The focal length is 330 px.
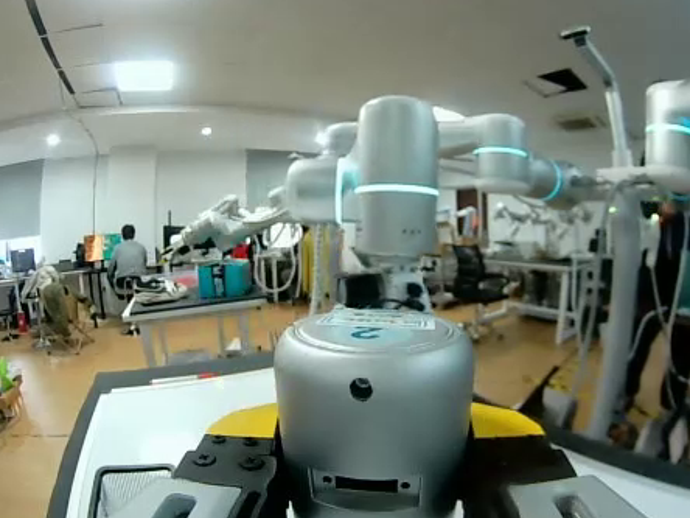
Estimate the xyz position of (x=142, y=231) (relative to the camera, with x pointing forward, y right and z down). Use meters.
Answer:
(4.058, -2.913, -0.405)

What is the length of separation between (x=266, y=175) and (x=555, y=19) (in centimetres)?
437.4

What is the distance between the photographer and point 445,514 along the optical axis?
6.7 cm

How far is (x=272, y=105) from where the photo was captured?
3.670 meters

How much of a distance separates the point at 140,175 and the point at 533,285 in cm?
542.4

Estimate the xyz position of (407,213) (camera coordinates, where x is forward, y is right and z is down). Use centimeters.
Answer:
(35.0, 6.8, -4.9)

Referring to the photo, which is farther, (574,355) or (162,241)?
(162,241)

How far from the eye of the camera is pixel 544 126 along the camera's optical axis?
3.784 metres

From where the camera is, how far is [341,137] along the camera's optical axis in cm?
78.5

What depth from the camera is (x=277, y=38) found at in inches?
87.99

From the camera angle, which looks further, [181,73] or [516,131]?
[181,73]

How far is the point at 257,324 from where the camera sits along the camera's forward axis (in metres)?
3.682

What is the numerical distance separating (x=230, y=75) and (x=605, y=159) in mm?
4781

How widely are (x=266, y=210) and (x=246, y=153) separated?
3.725 m

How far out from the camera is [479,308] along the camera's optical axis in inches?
124.41

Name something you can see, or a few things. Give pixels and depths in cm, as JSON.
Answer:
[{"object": "inspection probe", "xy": [373, 378], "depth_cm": 6.5}]

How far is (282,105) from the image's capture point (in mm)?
3691
